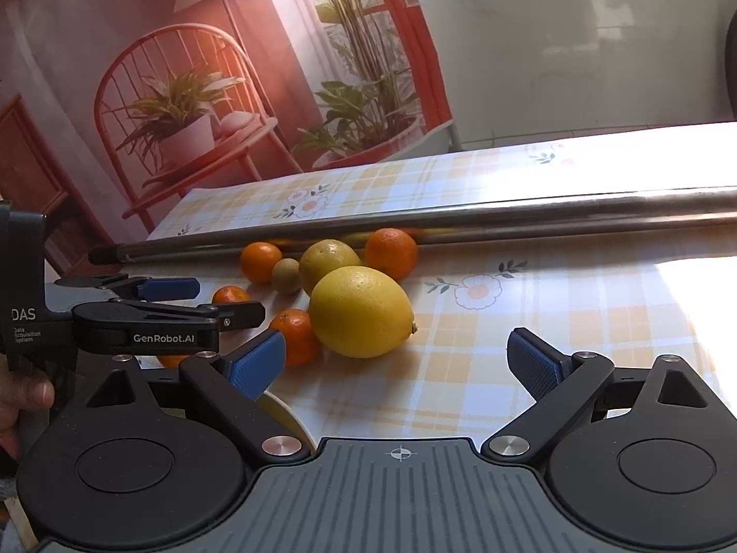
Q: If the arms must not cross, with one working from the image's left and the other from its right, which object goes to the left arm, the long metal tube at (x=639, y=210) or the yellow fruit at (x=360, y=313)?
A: The yellow fruit
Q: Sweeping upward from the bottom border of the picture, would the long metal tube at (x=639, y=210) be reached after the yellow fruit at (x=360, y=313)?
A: Yes
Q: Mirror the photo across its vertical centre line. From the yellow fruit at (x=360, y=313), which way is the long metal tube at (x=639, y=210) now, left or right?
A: Left
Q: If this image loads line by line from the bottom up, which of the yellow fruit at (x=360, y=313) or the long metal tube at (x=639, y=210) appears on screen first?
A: The yellow fruit
